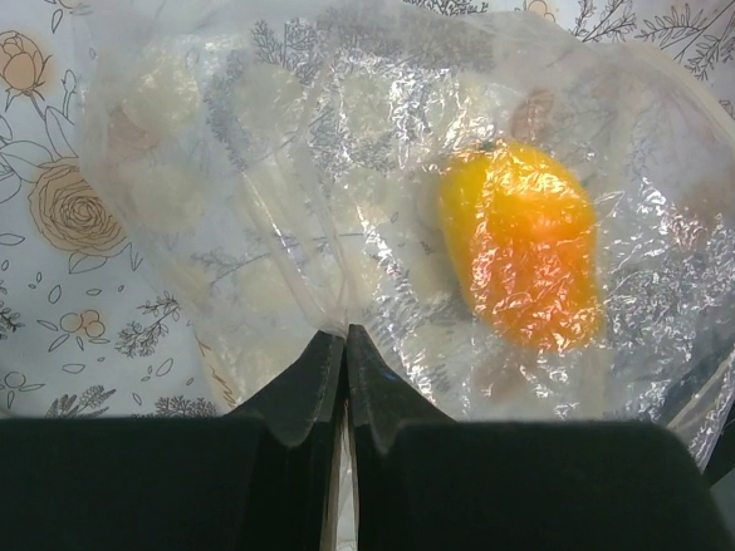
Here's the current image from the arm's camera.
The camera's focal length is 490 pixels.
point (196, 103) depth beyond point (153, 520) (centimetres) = 16.3
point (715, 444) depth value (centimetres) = 38.8
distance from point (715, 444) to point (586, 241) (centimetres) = 27.8
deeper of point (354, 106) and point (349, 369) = point (354, 106)
